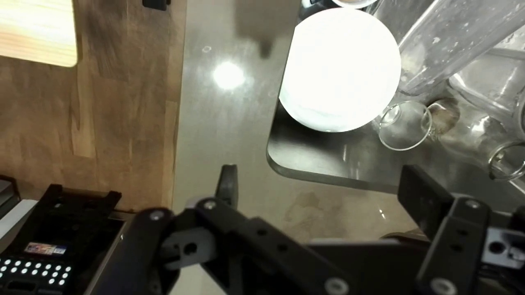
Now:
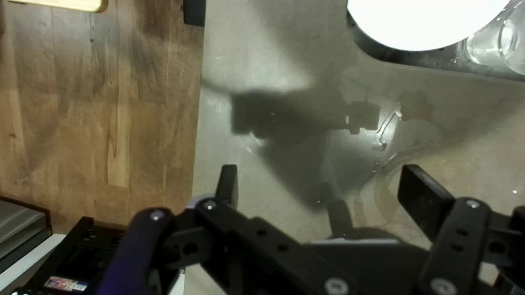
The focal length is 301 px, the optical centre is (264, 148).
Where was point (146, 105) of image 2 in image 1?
[107, 81]
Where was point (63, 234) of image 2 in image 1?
[32, 200]
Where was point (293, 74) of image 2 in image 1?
hidden
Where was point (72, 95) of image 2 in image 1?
[27, 68]
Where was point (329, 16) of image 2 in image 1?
[257, 153]
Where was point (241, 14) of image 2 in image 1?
[200, 149]
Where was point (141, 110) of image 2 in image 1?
[103, 86]
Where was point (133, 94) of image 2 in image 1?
[93, 70]
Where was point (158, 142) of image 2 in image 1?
[122, 117]
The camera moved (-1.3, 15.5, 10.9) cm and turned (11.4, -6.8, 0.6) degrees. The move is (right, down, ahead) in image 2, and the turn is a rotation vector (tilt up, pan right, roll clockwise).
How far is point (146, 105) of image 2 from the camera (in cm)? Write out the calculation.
Same point in image 1: (107, 81)
Lens distortion: small
Without the rotation = (107, 81) rotated by (-11.4, 6.8, -0.6) degrees = (153, 145)
Disparity in y = 145 − 105 = 40 px
Pixels from centre = 145 − 148 = -3 px
Depth = (focal length × move down − pixels from centre × move ahead) / disparity = (301 × 15.5 − (-3) × 10.9) / 40 = (4665.5 − (-32.7)) / 40 = 4698.2 / 40 = 117.5 cm
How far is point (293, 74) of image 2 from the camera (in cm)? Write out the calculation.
Same point in image 1: hidden, so can't triangulate
Estimated depth ≈ 21.3 cm
